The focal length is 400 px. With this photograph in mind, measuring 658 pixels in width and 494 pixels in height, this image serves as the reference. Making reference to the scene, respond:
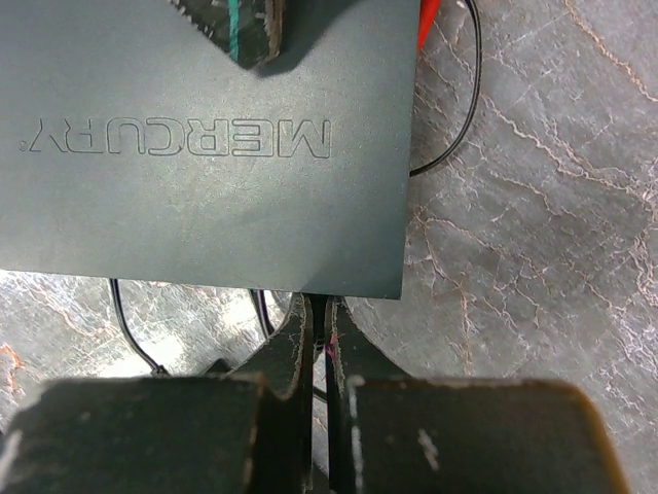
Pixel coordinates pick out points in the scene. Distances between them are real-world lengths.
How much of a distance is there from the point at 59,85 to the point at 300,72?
0.262 feet

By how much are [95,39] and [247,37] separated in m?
0.057

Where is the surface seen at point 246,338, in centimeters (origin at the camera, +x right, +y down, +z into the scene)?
(-3.6, 4.1, 18.2)

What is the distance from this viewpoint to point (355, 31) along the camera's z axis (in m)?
0.115

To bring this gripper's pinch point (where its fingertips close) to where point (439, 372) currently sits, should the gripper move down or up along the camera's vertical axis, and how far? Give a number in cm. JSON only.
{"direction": "down", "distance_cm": 3.2}

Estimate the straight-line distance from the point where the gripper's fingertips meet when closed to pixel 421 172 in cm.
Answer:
6.1

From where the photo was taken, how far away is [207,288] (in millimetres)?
179

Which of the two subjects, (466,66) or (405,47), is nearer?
(405,47)

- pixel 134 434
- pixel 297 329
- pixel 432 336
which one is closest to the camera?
pixel 134 434

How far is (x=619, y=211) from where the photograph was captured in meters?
0.144

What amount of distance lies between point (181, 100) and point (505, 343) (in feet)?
0.493

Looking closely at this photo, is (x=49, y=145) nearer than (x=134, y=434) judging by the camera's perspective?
No

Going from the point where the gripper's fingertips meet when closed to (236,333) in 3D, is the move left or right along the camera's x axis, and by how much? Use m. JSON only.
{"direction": "left", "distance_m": 0.039}

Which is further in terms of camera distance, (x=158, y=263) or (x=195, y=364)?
(x=195, y=364)

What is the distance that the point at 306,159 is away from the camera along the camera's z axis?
124 mm

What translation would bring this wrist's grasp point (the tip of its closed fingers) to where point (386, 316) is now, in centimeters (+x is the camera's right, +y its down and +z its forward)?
(2.7, 0.8, 1.9)

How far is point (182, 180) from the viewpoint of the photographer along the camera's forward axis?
13.1 cm

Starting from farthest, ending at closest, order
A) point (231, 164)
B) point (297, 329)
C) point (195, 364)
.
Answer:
point (195, 364), point (231, 164), point (297, 329)

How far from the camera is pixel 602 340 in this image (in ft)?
0.512

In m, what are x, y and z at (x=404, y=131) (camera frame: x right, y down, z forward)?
(0.023, -0.035, 0.119)

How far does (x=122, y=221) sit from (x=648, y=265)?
0.189 metres

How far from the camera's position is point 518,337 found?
161 millimetres

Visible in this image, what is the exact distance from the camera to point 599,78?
13.5 cm

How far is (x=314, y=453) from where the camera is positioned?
0.231 ft

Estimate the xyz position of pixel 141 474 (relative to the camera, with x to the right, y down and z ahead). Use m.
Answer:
(-0.014, 0.017, 0.029)

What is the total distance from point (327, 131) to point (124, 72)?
0.067 m
